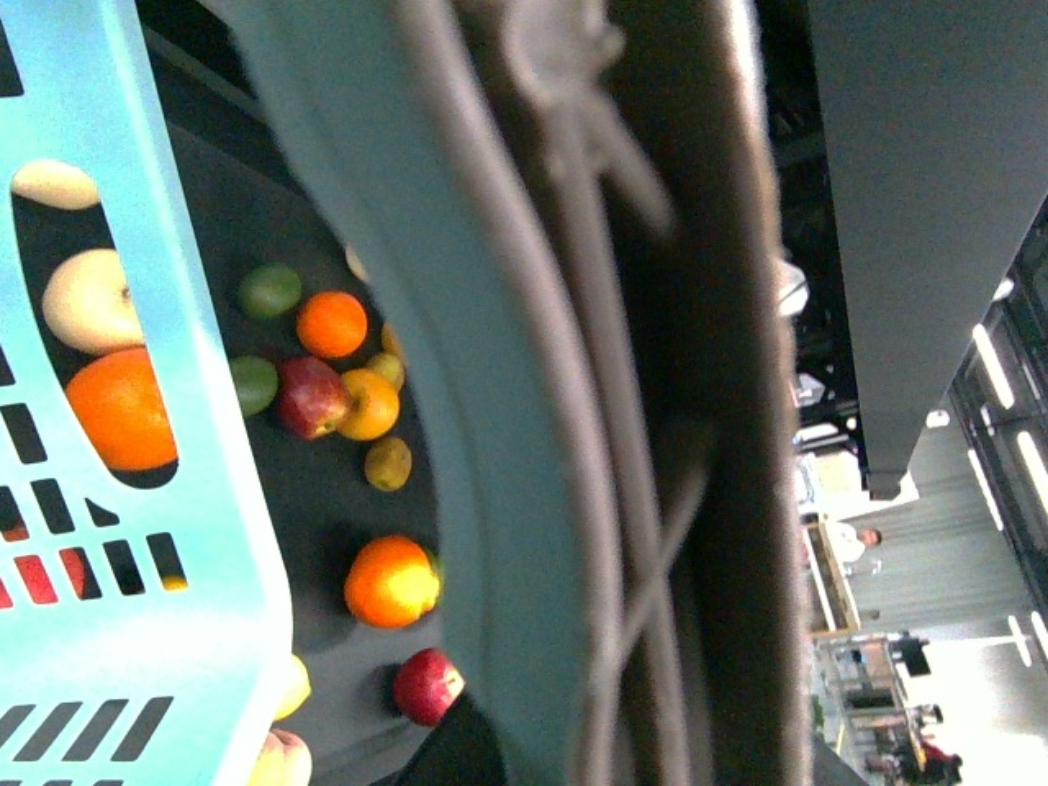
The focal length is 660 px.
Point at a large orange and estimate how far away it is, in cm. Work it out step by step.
Position in the image: (390, 582)
Opposite edges: (348, 603), (430, 562)
Size in pixels = sqrt((430 - 348)^2 + (603 - 562)^2) = 92 px
True size: about 9.3 cm
Depth = focal length * true size / size in pixels = 660 * 9.3 / 92 = 66.7 cm
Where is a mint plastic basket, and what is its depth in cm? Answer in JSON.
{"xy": [143, 683], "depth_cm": 22.7}
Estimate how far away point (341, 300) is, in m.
0.737
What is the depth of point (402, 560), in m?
0.685
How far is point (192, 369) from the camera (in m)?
0.200
